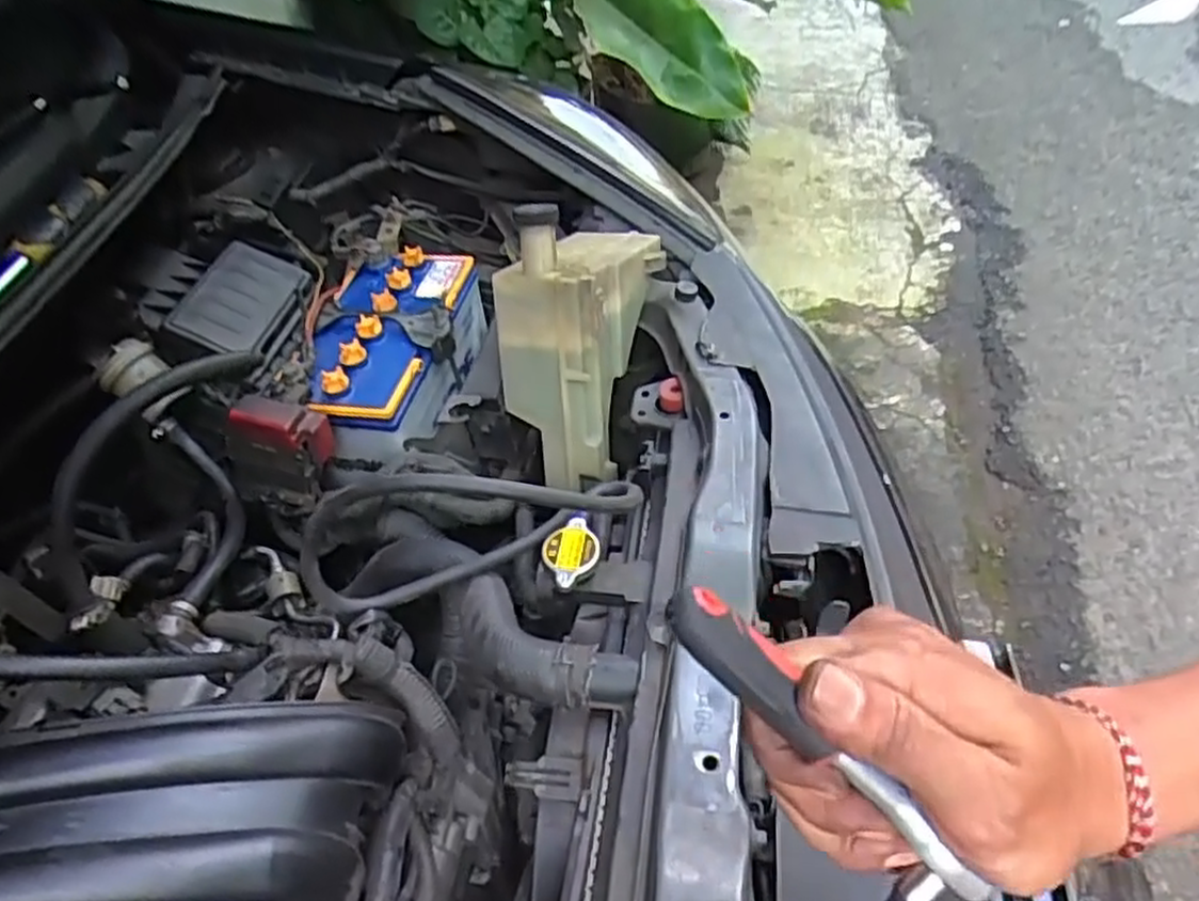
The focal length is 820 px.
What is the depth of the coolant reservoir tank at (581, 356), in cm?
76.4
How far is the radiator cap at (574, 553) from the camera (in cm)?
61.5
